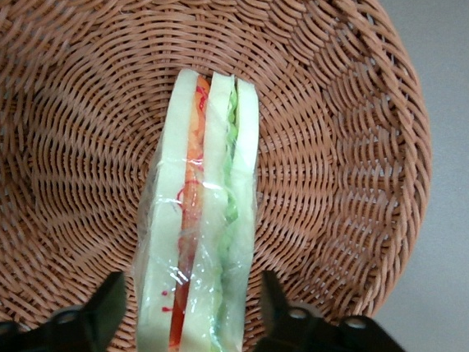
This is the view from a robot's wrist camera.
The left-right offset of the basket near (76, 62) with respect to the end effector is 3.5 inches to the left.
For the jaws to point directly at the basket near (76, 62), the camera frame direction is up.
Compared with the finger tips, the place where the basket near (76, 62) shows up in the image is higher.
